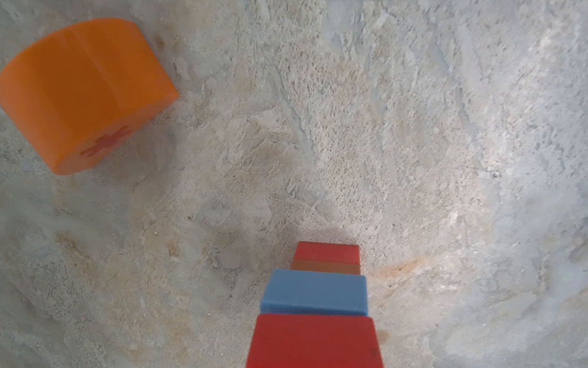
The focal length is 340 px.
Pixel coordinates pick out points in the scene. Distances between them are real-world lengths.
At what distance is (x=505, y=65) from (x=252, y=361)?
0.444 feet

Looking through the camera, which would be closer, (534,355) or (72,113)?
(72,113)

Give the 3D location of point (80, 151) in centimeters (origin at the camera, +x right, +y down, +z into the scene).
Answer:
(-8.1, -1.0, 13.8)

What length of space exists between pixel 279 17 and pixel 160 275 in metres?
0.131

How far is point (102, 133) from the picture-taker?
0.134 metres

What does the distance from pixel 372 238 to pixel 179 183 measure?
9.6 centimetres

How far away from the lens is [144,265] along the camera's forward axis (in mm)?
181

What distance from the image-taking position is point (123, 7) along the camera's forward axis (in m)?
0.149

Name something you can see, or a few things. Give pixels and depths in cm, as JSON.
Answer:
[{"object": "orange half-round dome", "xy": [86, 94], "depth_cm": 13.0}]

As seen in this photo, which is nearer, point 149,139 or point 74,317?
point 149,139

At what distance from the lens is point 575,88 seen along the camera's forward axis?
0.130 metres

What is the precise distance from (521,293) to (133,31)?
20.4cm

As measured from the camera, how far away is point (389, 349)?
17.3 centimetres

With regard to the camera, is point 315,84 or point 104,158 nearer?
point 315,84

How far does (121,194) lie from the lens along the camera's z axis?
6.76 inches

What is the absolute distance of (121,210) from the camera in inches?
6.85

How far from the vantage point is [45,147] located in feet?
0.432

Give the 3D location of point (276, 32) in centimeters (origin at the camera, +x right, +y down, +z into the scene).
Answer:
(-0.6, -5.4, 14.3)
